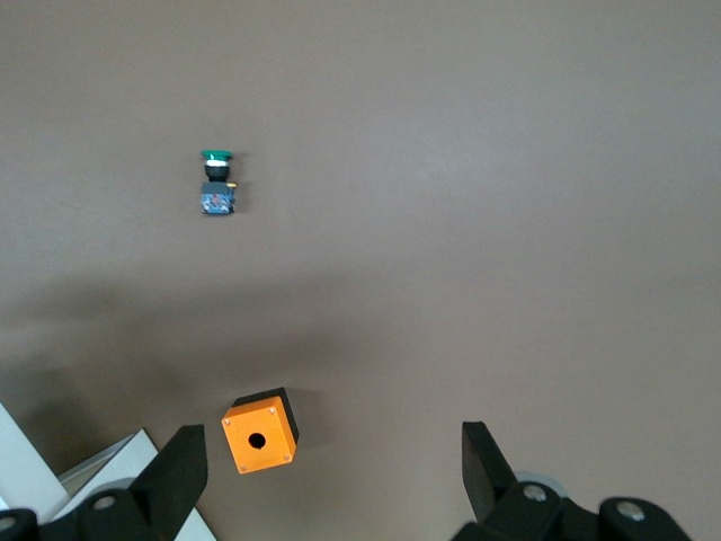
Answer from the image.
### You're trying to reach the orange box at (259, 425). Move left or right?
I'm going with left.

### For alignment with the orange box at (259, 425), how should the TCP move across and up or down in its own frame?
It's 4.6 inches left and 6.9 inches down in the gripper's frame.

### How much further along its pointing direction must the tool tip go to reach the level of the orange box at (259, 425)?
Approx. 14.4 inches.

